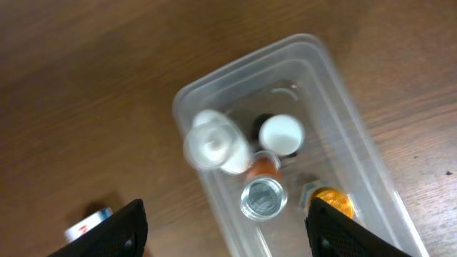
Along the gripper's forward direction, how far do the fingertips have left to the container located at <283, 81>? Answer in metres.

About 0.210 m along the axis.

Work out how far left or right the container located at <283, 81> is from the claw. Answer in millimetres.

Looks like 66 mm to the right.

